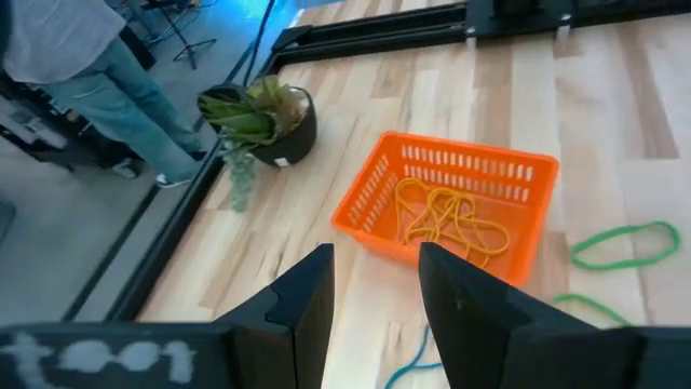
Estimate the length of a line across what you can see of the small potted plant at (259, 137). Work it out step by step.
Physical span ≈ 11.4 cm
Edges: (223, 150), (315, 119)
Span in pixels = √((315 − 223)² + (150 − 119)²) = 97 px
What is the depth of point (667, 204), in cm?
27.5
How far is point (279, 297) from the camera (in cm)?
7.0
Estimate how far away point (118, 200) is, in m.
2.003
